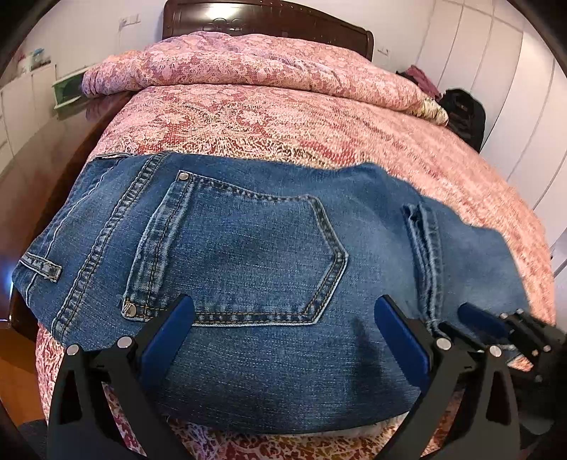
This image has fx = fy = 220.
What's the additional depth of pixel column 139, row 87 compared with pixel column 124, row 247?
=> 12.7 inches
What's the z-distance of pixel column 305, row 389 from the camera?
=> 3.2 inches
How far away from the viewer does pixel column 222, row 269 sit?
=> 4.4 inches
